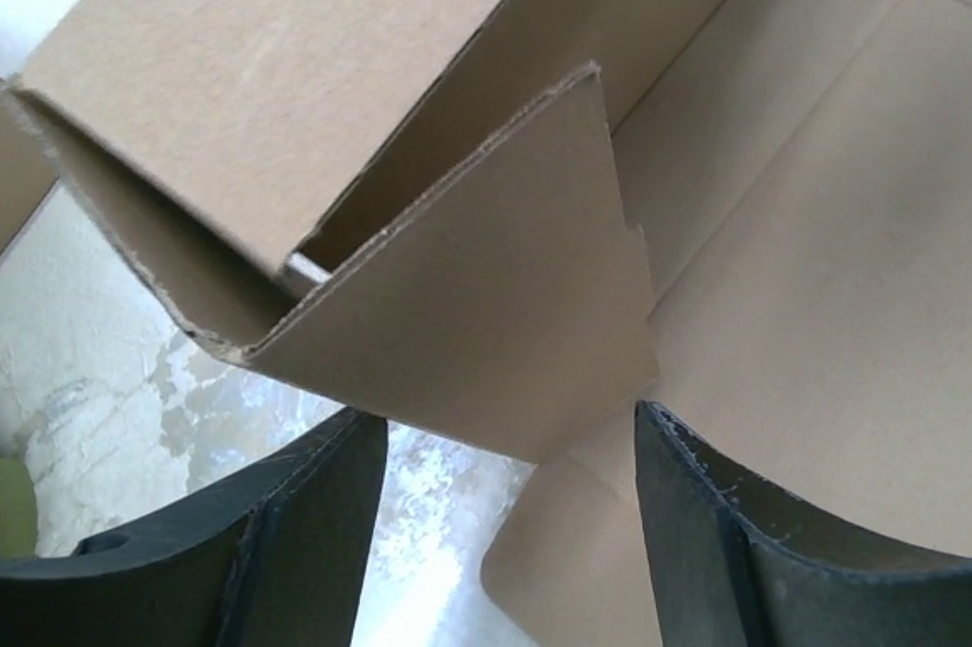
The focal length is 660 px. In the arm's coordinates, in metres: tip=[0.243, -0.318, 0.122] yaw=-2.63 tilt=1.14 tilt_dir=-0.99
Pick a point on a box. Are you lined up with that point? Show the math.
Box: pixel (470, 32)
Spot straight below the gripper: (554, 445)
Error right in the picture: about 0.007 m, ignoring height (the point only appears left of the landing spot because of the viewpoint)
Error up in the picture: about 0.044 m
Picture right, in the arm's axes = (cos(yaw), sin(yaw)) = (cos(-2.63), sin(-2.63)) = (-0.872, -0.490)
Picture up, in the arm's axes = (-sin(yaw), cos(yaw)) = (0.490, -0.872)
Move = error right * picture right + error up * picture up = 0.007 * (-0.872, -0.490) + 0.044 * (0.490, -0.872) = (0.015, -0.042) m
New position = tip + move = (0.243, -0.318) + (0.015, -0.042) = (0.258, -0.360) m
Distance to move = sqrt(0.015^2 + (-0.042)^2) = 0.045 m
Lined up (within 0.02 m)? 0.045 >= 0.02, so no
